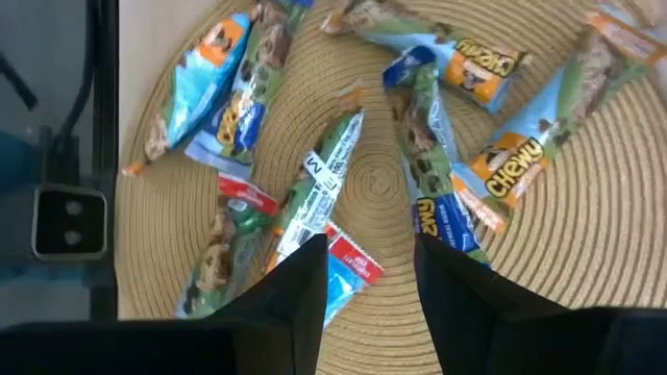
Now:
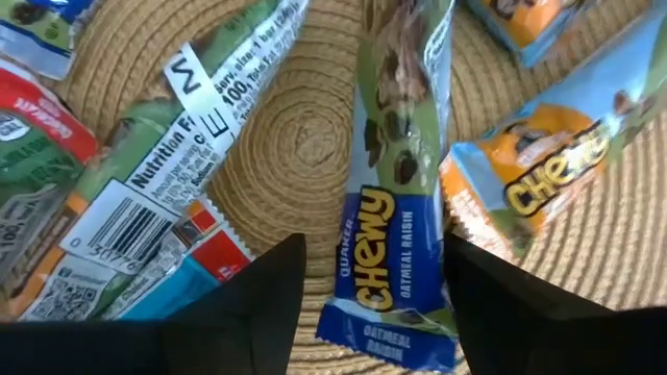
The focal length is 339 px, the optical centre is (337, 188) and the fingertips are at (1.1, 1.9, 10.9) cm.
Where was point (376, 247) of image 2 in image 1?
[432, 227]
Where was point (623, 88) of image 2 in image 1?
[543, 116]
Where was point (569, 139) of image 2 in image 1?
[515, 150]
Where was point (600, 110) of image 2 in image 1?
[531, 132]
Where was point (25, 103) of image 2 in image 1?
[241, 192]
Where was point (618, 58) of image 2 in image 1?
[540, 99]
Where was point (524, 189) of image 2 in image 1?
[496, 182]
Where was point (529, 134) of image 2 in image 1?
[494, 152]
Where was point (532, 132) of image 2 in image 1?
[495, 150]
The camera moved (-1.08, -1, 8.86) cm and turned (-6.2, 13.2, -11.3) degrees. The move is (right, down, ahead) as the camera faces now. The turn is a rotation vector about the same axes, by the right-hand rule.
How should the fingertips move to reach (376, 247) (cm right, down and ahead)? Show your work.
Same point in image 1: (432, 227)
Lens distortion: small
Corrected for the turn = (432, 227) rotated by (6.2, -13.2, 11.3) degrees = (346, 199)
Disparity in y = 199 − 247 = -48 px
Pixels from centre = 199 − 188 = 11 px
Depth = (focal length × move down − pixels from centre × move ahead) ÷ disparity = (339 × (-1) − 11 × 8.86) ÷ (-48) = (-339 − 97.46) ÷ (-48) = -436.46 ÷ (-48) = 9.1 cm
Right of the camera = (x − centre x) × depth ÷ focal length = (376 − 337) × 9.1 ÷ 339 = 1.0 cm
Down from the camera = (y − centre y) × depth ÷ focal length = (247 − 188) × 9.1 ÷ 339 = 1.6 cm
From the fingertips = (right, down, depth) − fingertips = (1.0, 1.6, 9.1) − (1.1, 1.9, 10.9) = (-0.1, -0.3, -1.8) cm
Is that point where the fingertips would close? yes
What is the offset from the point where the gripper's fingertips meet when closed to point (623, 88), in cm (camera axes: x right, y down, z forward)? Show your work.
Same point in image 1: (543, 116)
Lens distortion: small
Corrected for the turn = (543, 116) rotated by (6.2, -13.2, 11.3) degrees = (463, 118)
Disparity in x = 463 − 623 = -160 px
Pixels from centre = 463 − 337 = 126 px
Depth = (focal length × move right − pixels from centre × move ahead) ÷ disparity = (339 × (-1.08) − 126 × 8.86) ÷ (-160) = (-366.12 − 1116.36) ÷ (-160) = -1482.48 ÷ (-160) = 9.3 cm
Right of the camera ≈ 8.0 cm
Down from the camera ≈ -2.8 cm
From the fingertips = (right, down, depth) − fingertips = (8.0, -2.8, 9.3) − (1.1, 1.9, 10.9) = (6.9, -4.7, -1.6) cm
Is that point where the fingertips would close? no
